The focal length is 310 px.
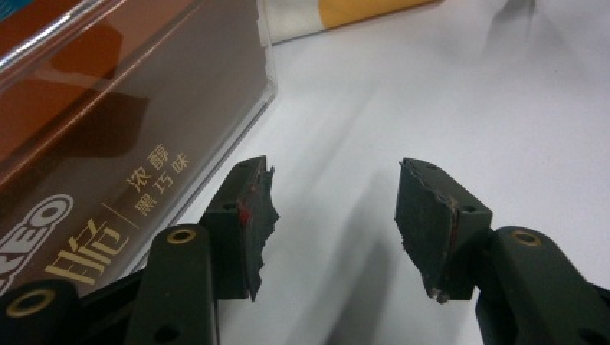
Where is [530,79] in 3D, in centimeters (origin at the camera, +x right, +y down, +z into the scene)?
(11.0, -4.5, 15.0)

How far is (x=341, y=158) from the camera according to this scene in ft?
0.439

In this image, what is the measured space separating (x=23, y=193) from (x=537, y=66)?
205mm

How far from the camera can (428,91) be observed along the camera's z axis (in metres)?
0.149

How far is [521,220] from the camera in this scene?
0.117 m

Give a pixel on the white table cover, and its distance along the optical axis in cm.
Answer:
(432, 92), 14.9 cm

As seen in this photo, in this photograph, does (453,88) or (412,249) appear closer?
(412,249)

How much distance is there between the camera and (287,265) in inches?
4.44

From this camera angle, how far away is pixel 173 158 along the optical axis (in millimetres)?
105

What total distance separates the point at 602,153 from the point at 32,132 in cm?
19.4

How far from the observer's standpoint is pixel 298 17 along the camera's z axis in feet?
0.525

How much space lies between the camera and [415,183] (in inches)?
3.15

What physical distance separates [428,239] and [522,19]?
16.7 centimetres

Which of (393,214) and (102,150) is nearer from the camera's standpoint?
(102,150)

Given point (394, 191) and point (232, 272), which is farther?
point (394, 191)

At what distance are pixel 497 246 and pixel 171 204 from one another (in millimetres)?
101

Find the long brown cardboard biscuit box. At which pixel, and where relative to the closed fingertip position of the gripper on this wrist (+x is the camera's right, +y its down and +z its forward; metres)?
(108, 122), offset (-0.060, -0.019, -0.034)

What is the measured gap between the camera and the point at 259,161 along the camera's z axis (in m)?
0.093

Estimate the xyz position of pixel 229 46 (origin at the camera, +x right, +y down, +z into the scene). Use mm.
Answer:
(-26, -44, 108)
